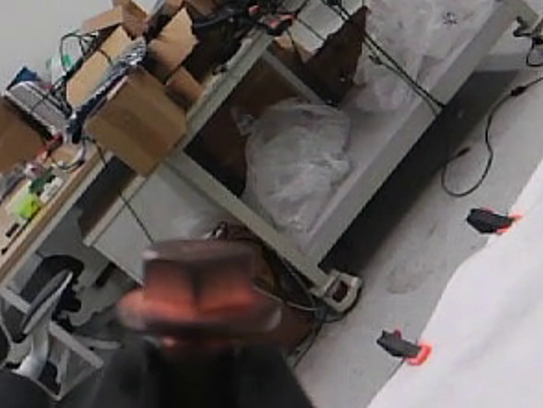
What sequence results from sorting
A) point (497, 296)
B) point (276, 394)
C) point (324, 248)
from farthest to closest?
point (324, 248) → point (497, 296) → point (276, 394)

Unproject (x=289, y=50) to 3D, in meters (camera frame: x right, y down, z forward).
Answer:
(0.063, -0.543, 3.199)

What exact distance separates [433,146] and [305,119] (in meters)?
0.443

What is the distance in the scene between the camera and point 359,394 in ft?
7.271

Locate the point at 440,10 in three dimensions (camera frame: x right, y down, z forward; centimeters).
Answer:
(51.3, -59.2, 279.4)

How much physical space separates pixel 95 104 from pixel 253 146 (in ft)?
2.638

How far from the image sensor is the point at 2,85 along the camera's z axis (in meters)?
3.758

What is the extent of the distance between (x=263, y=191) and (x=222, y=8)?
59.9cm

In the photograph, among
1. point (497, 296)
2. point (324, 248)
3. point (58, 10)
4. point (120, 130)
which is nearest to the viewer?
point (497, 296)

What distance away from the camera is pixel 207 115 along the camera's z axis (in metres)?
2.446

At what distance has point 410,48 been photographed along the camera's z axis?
2.800 m

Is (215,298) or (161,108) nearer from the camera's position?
(215,298)

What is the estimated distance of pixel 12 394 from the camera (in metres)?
2.315

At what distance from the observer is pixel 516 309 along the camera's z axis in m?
0.657

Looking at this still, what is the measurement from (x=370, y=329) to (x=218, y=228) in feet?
2.481

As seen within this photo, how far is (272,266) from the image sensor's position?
2744 mm

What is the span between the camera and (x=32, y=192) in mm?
3099

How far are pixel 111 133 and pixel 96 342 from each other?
1.037 m

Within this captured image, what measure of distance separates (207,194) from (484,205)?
78.7cm

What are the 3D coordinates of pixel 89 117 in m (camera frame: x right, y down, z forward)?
(-0.477, -0.227, 2.342)

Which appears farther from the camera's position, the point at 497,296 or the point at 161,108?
the point at 161,108

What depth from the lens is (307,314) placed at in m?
2.660
